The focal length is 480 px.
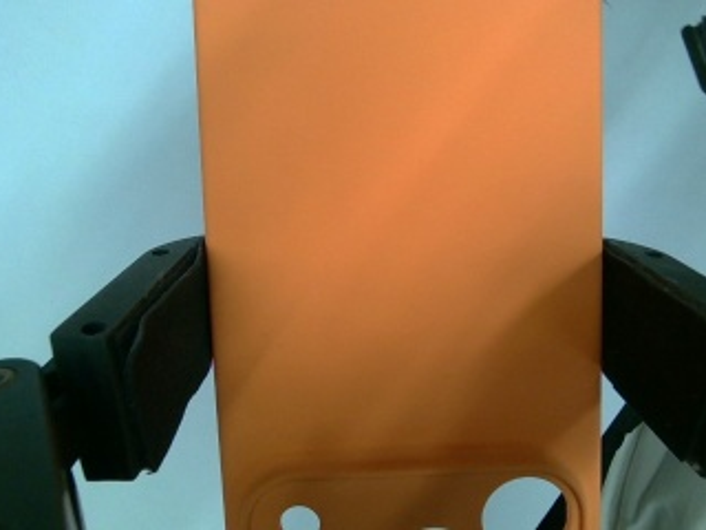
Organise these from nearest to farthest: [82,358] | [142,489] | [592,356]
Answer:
1. [82,358]
2. [592,356]
3. [142,489]

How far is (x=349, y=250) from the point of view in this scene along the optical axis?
0.271 feet

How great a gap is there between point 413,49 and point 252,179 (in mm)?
35

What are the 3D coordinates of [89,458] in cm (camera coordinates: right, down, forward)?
(-3.6, 2.6, 6.6)

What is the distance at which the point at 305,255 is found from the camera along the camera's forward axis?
83 mm

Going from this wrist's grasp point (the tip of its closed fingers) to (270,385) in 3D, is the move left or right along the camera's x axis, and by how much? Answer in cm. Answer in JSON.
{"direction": "left", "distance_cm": 2.9}

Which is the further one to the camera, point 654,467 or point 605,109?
point 654,467

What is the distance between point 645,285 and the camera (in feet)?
0.243

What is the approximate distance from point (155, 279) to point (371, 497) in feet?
0.176

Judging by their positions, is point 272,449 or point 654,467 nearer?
point 272,449

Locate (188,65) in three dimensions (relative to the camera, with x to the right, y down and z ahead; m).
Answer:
(-0.069, -0.084, 0.204)

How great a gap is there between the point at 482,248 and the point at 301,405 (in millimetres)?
42

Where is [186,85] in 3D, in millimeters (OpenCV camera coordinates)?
(-70, -76, 204)

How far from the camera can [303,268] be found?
0.273 ft

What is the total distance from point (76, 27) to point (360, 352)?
0.200m

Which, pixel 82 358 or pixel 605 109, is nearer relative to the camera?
pixel 82 358

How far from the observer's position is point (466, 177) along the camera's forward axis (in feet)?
0.268

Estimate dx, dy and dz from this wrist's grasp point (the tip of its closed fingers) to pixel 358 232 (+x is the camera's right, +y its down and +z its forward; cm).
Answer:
(-1.3, -0.8, -2.9)

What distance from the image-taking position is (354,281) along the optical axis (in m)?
0.083

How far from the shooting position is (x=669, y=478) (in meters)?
0.236

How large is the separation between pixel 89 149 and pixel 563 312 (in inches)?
7.74

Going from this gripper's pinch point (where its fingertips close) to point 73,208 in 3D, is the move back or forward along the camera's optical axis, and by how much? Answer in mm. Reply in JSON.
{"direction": "forward", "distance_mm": 91}

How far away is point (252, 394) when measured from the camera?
8.5cm

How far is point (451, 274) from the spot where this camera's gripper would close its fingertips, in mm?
28

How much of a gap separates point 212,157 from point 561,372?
0.072 metres

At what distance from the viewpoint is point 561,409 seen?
3.37 inches

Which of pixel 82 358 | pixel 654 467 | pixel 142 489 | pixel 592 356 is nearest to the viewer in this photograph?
pixel 82 358
